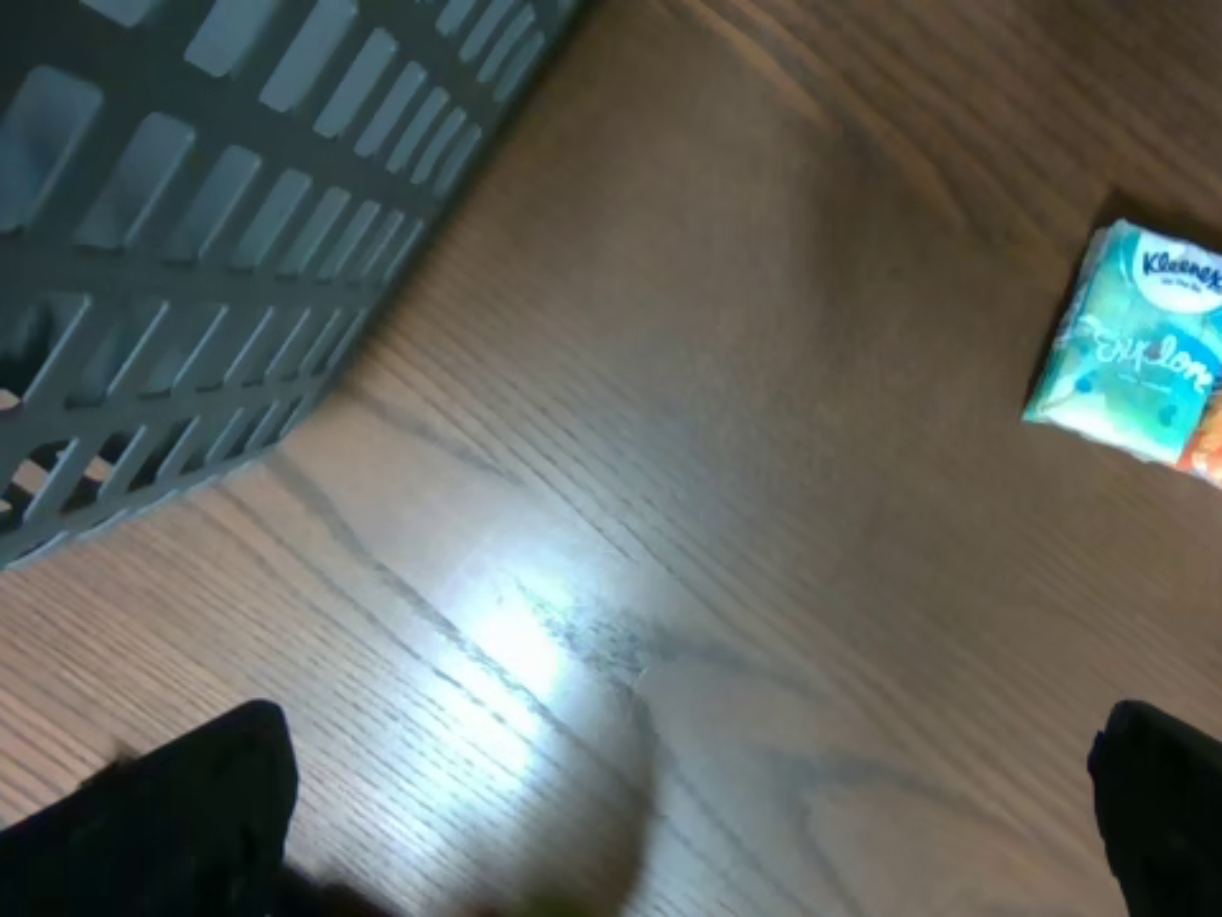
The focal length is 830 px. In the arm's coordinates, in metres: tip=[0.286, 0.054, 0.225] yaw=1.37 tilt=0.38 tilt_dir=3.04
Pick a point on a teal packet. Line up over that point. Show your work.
Teal packet: pixel (1164, 294)
Where the gripper would land: (706, 499)
Gap right in the picture ≈ 0.157 m
Gap up in the picture ≈ 0.078 m
Picture right, in the arm's axes = (cos(yaw), sin(yaw)) = (cos(1.37), sin(1.37)) = (0.199, 0.980)
Picture up, in the arm's axes = (-sin(yaw), cos(yaw)) = (-0.980, 0.199)
Move = gap right · picture right + gap up · picture up = 0.157 · (0.199, 0.980) + 0.078 · (-0.980, 0.199) = (-0.045, 0.169) m
Target = tip + move = (0.286, 0.054) + (-0.045, 0.169) = (0.241, 0.223) m
Length of the move = √((-0.045)² + 0.169²) = 0.175 m
Lined up to begin with (within 0.02 m)? 0.175 ≥ 0.02, so no
